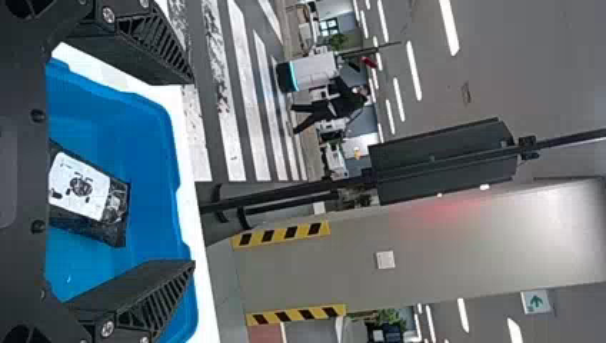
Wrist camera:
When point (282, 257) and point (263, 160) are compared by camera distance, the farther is point (263, 160).
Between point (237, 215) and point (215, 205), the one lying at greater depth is point (237, 215).
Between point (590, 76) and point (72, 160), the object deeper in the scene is point (590, 76).
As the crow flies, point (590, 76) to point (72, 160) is 2.85 m.
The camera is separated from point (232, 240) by 2.49 m.
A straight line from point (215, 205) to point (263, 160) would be 2.11 m long.
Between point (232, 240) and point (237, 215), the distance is 0.29 m.
